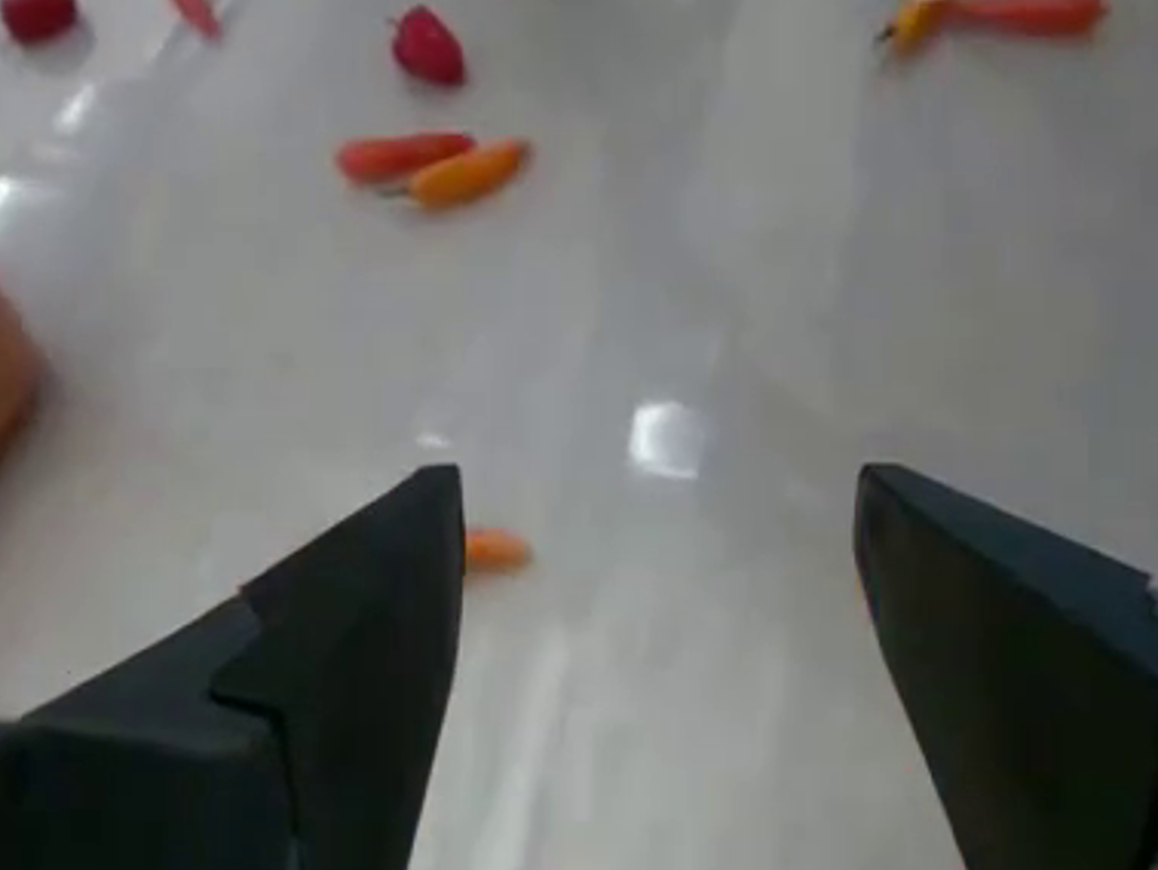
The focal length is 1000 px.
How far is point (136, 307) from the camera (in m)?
0.388
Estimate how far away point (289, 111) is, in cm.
44.7
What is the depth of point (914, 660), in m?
0.091
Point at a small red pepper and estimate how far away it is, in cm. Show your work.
Location: (427, 50)
Edge pixels: (398, 21), (461, 84)
Size in the image = √((461 - 398)² + (84 - 21)²) = 89 px
Actual size ≈ 4.0 cm
Distance = focal length · actual size / size in the image = 1000 · 4.0 / 89 = 44.9 cm
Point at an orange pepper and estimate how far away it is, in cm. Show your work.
Location: (476, 173)
Edge pixels: (410, 198), (525, 154)
Size in the image = √((525 - 410)² + (198 - 154)²) = 123 px
Actual size ≈ 4.9 cm
Distance = focal length · actual size / size in the image = 1000 · 4.9 / 123 = 39.8 cm
